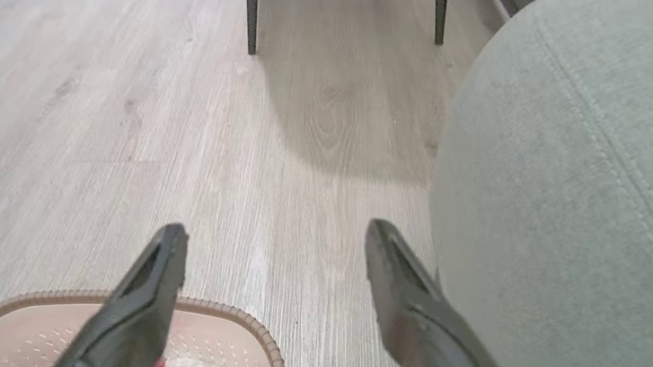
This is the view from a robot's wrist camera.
Where in the image can you see the basket?
3,361

